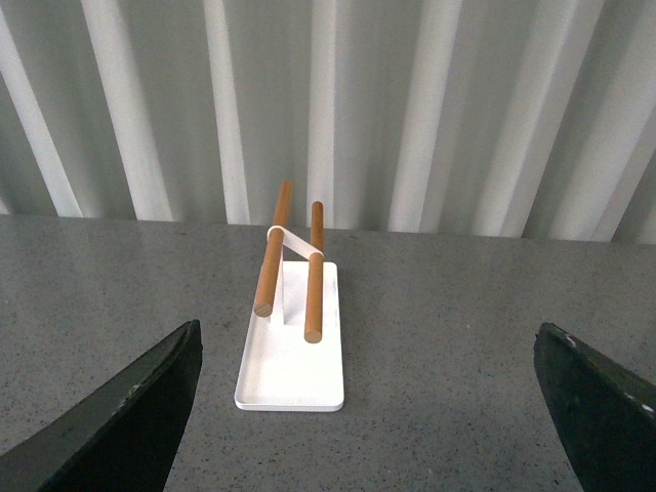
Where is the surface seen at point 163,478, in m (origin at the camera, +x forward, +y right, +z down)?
(0.083, -0.034, 0.047)

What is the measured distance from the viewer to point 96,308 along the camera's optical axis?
0.520 m

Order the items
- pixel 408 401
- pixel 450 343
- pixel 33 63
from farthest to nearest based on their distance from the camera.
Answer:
pixel 33 63
pixel 450 343
pixel 408 401

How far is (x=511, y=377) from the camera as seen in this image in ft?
1.466

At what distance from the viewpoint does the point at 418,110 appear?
60.2cm

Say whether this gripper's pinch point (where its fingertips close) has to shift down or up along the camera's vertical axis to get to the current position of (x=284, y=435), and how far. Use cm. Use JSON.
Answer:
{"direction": "down", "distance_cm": 14.7}

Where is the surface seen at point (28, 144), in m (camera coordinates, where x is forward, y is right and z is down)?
(0.678, -0.501, -0.181)

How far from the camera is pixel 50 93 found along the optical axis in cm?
61.3

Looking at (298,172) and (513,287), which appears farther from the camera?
(298,172)

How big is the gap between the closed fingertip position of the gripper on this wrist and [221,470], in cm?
31.0

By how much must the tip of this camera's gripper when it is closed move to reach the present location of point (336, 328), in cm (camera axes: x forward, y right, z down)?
(39.6, 0.2, 7.1)

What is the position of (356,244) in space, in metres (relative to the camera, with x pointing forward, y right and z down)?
(0.680, 0.047, -0.013)

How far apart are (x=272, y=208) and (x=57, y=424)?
672 millimetres

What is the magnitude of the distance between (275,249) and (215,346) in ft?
0.506

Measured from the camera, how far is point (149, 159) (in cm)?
65.9

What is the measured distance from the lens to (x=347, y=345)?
0.477m

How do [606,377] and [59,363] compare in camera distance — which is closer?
[606,377]

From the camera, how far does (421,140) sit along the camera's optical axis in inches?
24.54

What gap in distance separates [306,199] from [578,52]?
0.451m

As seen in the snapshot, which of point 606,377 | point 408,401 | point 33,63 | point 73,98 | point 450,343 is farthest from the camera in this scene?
point 73,98

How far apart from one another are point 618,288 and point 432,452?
43.0 centimetres

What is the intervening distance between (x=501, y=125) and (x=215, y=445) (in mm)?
600

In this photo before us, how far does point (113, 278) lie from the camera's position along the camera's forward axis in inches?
22.64

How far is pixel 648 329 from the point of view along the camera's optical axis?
0.526 m

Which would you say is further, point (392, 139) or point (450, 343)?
point (392, 139)

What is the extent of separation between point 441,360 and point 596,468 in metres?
0.400

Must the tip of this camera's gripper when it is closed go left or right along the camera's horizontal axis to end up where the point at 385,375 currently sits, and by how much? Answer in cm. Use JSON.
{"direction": "right", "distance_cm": 5.4}
